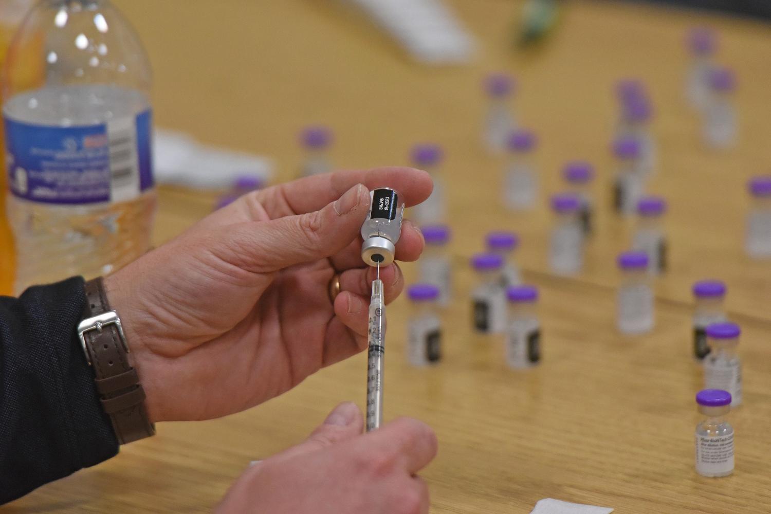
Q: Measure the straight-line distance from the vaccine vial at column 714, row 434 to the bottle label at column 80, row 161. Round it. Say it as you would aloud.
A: thirty-one centimetres
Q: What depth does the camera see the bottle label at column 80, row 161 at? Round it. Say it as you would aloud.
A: seventy-six centimetres
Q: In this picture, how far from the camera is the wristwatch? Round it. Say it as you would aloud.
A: sixty-eight centimetres
